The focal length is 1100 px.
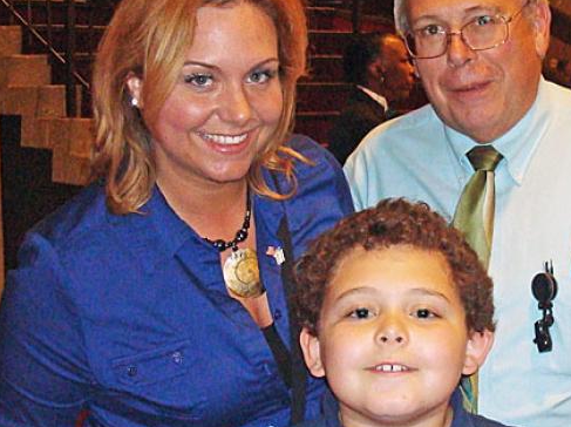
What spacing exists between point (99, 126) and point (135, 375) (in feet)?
1.47

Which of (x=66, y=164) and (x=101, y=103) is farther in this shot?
(x=66, y=164)

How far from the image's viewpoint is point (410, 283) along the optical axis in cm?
163

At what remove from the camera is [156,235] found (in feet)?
6.24

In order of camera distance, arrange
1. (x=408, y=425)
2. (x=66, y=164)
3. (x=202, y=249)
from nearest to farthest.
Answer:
(x=408, y=425) → (x=202, y=249) → (x=66, y=164)

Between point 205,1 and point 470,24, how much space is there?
559mm

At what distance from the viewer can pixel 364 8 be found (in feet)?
25.4

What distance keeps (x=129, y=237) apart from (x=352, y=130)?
362cm

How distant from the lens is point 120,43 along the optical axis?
188cm

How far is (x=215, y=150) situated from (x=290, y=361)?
15.2 inches

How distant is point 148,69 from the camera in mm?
1823

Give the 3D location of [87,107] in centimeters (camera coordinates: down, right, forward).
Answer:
(-65, -121, 681)

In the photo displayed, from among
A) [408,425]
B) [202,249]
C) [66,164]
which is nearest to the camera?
[408,425]

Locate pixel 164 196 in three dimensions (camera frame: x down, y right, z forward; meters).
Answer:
(-0.03, -0.21, 1.96)

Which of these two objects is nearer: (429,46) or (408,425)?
(408,425)

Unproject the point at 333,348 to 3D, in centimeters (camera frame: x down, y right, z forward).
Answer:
(20, 7, 161)

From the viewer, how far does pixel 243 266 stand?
6.42 feet

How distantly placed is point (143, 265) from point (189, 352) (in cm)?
17

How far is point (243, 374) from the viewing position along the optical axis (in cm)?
186

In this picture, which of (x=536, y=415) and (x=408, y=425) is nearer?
(x=408, y=425)

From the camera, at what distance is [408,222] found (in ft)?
5.64

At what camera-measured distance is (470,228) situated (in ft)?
6.89

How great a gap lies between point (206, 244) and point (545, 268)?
2.13ft
